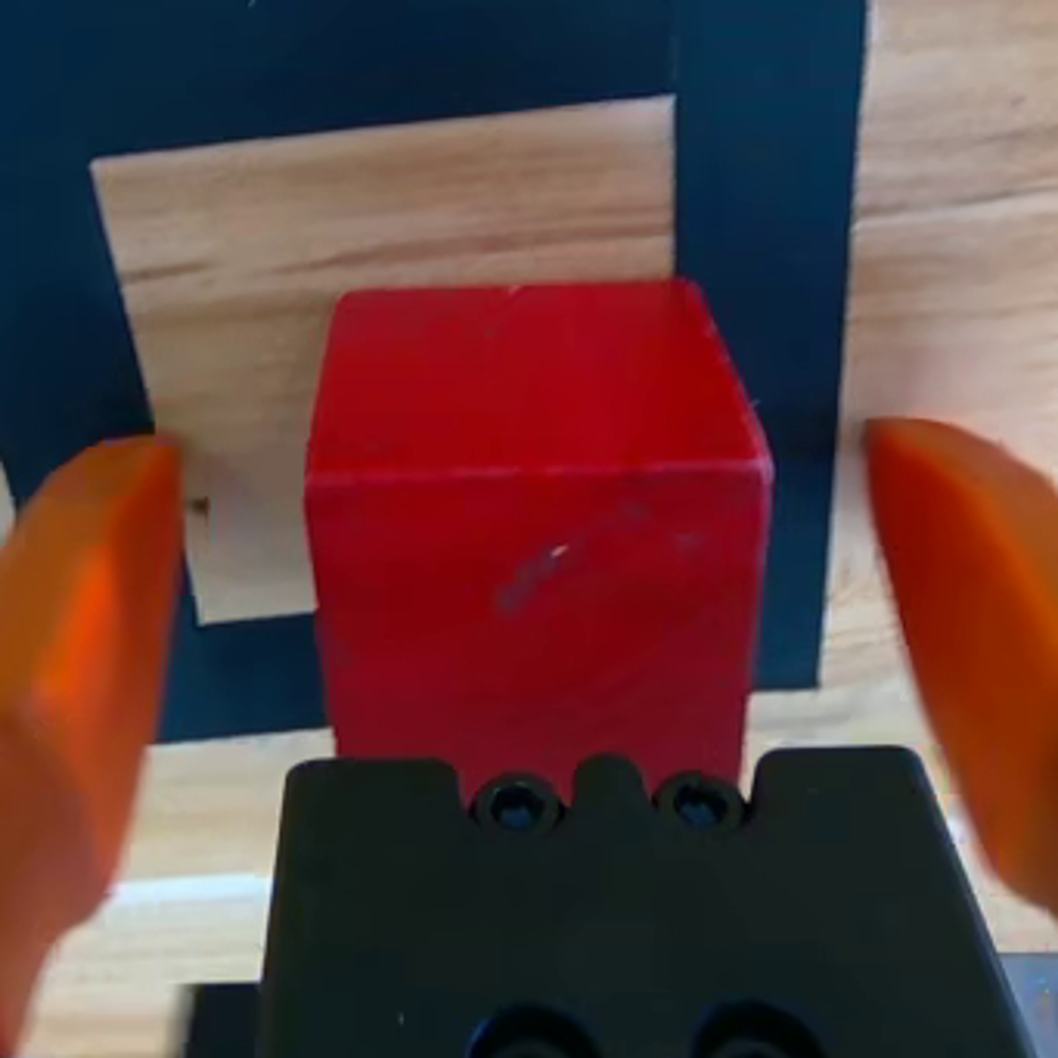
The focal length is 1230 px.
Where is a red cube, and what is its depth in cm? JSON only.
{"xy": [532, 532], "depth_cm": 10.5}
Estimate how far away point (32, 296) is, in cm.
13.8
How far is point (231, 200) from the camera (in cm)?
13.2
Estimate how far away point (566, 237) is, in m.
0.135
